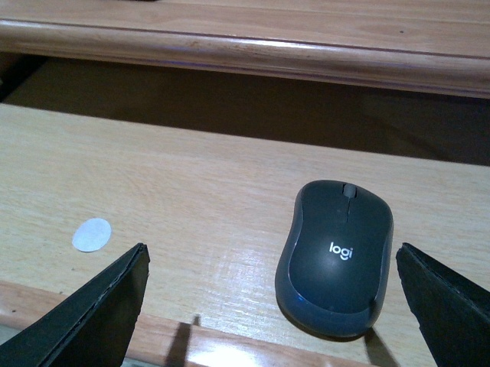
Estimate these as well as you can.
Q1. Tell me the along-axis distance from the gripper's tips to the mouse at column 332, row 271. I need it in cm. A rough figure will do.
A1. around 3 centimeters

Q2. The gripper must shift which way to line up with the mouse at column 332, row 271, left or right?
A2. right

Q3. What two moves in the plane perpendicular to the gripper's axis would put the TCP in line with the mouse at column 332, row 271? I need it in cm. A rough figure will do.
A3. right by 3 centimeters / down by 4 centimeters

